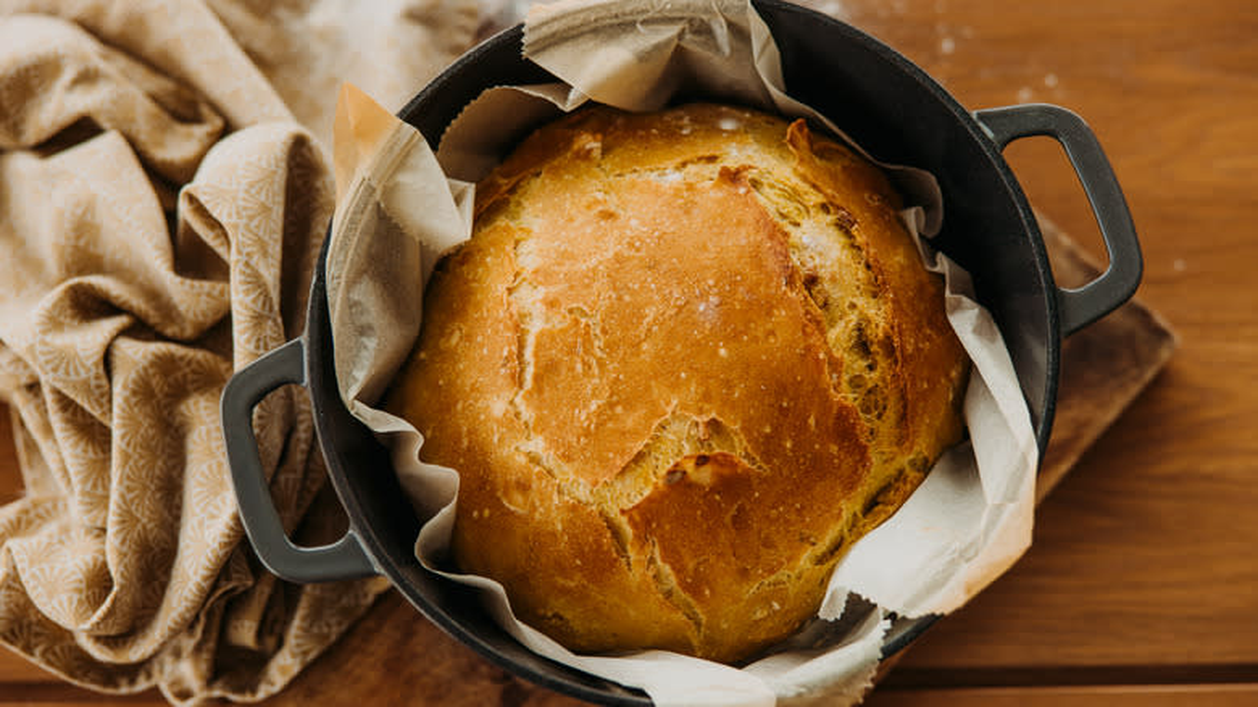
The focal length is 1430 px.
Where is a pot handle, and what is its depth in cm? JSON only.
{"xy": [257, 485], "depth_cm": 52.3}
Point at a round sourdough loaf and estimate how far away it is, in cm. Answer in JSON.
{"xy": [678, 376], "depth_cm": 51.6}
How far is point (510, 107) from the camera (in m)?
0.576
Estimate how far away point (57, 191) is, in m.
0.636
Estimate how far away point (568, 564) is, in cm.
52.7
